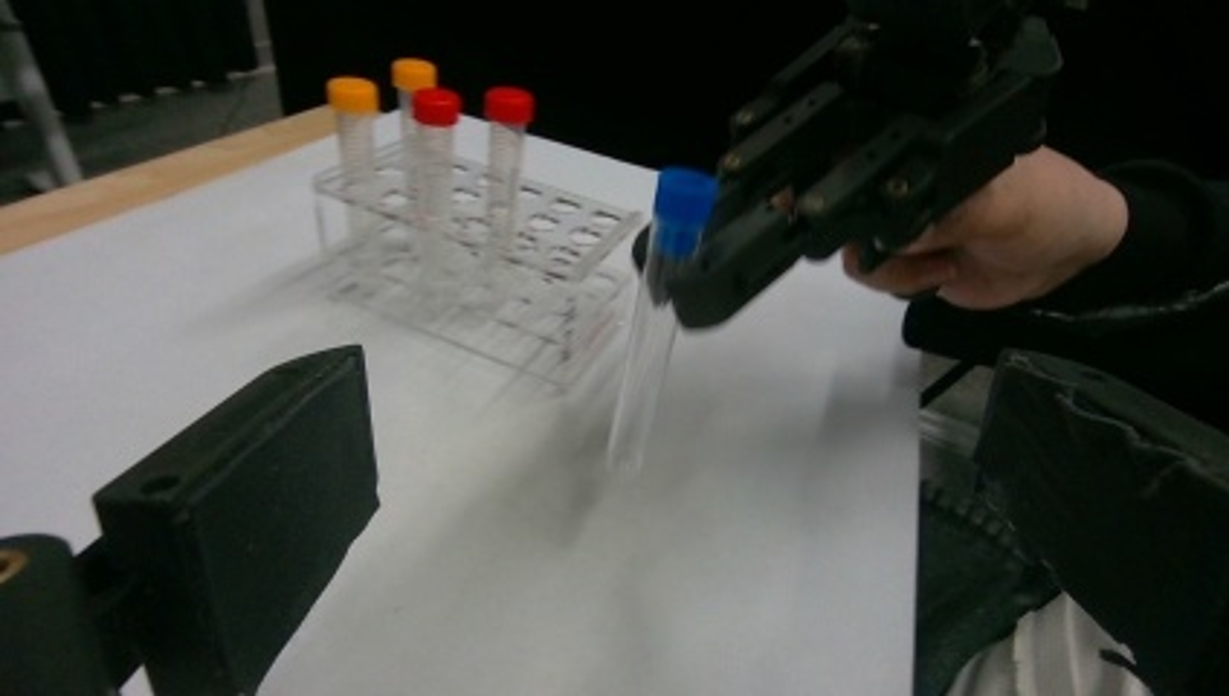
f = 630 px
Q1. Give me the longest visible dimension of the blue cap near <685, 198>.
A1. about 2.4 cm

